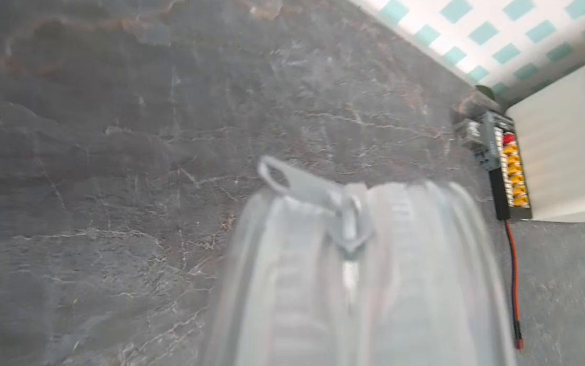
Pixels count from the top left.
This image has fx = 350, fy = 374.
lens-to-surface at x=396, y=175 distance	0.34 m
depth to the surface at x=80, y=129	0.22 m
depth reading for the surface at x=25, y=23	0.23 m
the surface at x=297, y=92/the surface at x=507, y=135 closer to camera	The surface at x=297, y=92
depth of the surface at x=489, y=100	0.48 m
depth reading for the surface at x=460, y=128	0.41 m
